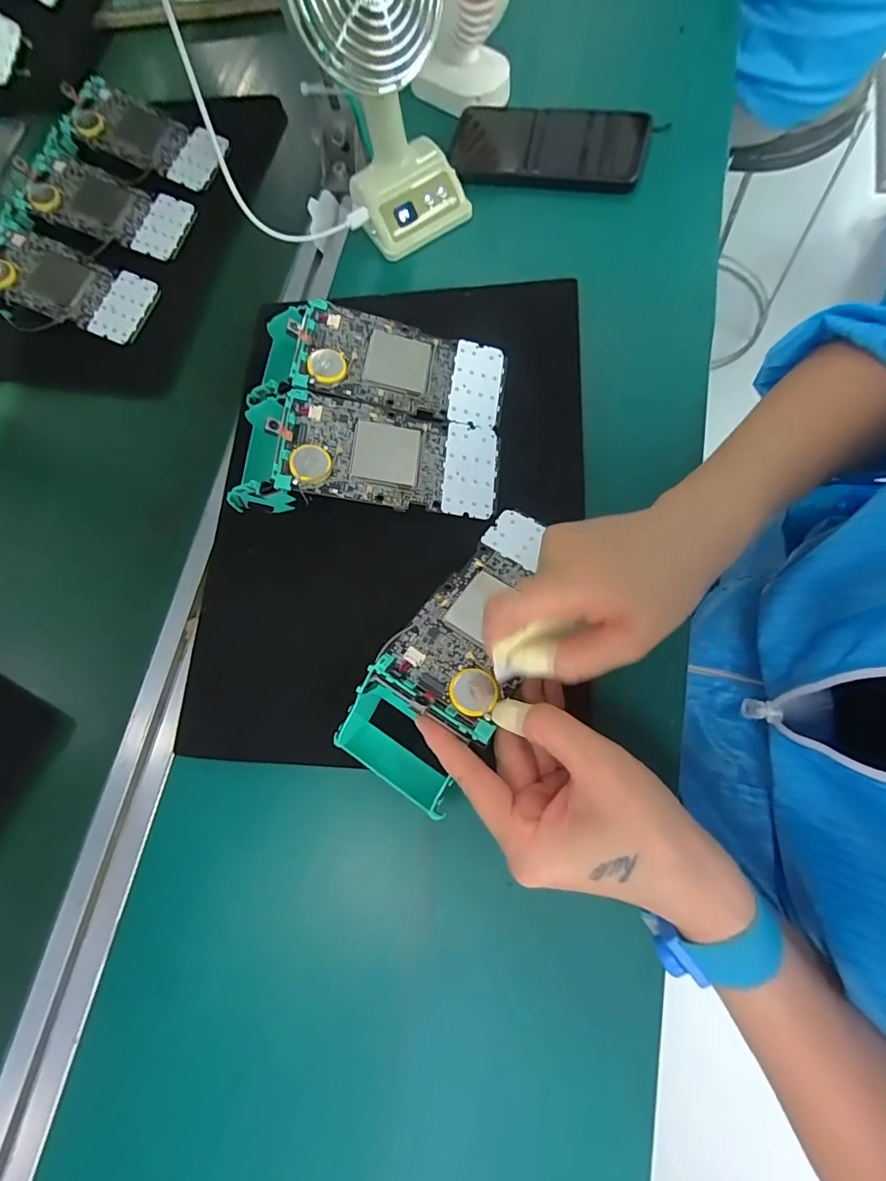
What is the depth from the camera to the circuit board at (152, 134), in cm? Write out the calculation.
Edges: (74, 104), (217, 173)
Physical span parallel to the image plane ≈ 14.9 cm
Span in the image = √((217 - 74)² + (173 - 104)²) = 159 px
Focal length ≈ 490 px
Distance from the camera = focal length · physical span / span in the image = 490 · 14.9 / 159 = 45.9 cm
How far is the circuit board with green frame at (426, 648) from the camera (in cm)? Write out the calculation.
Edges: (542, 525), (381, 779)
Physical span parallel to the image plane ≈ 16.9 cm
Span in the image = √((542 - 381)² + (779 - 525)²) = 301 px
Distance from the camera = focal length · physical span / span in the image = 490 · 16.9 / 301 = 27.5 cm
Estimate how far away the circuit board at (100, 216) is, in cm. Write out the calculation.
Edges: (29, 180), (184, 239)
Physical span parallel to the image plane ≈ 15.0 cm
Span in the image = √((184 - 29)² + (239 - 180)²) = 166 px
Distance from the camera = focal length · physical span / span in the image = 490 · 15.0 / 166 = 44.3 cm
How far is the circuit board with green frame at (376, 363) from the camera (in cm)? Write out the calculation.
Edges: (270, 350), (504, 375)
Physical span parallel to the image plane ≈ 15.8 cm
Span in the image = √((504 - 270)² + (375 - 350)²) = 235 px
Distance from the camera = focal length · physical span / span in the image = 490 · 15.8 / 235 = 32.9 cm
